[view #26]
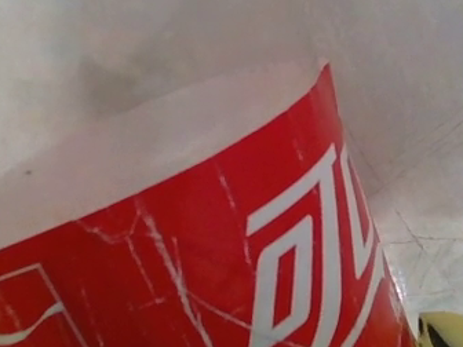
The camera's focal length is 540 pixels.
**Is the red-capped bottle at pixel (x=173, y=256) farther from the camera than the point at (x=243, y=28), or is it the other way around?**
point at (x=243, y=28)

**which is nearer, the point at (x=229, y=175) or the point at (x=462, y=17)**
point at (x=229, y=175)

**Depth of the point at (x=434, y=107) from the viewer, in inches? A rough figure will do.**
4

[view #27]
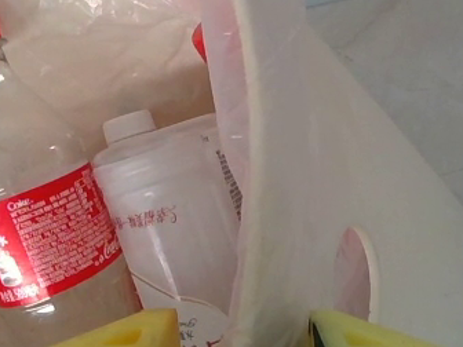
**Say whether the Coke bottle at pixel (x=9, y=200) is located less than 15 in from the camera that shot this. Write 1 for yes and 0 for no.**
1

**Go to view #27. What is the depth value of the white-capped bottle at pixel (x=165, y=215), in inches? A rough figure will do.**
9

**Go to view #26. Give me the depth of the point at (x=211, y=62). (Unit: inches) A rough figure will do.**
4

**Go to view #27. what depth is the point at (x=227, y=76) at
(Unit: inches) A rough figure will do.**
4

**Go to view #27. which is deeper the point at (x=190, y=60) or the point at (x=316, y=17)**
point at (x=316, y=17)

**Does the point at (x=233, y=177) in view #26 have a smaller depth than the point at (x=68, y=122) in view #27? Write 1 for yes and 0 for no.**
1

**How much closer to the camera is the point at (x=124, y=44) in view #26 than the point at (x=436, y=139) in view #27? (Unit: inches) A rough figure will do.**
11

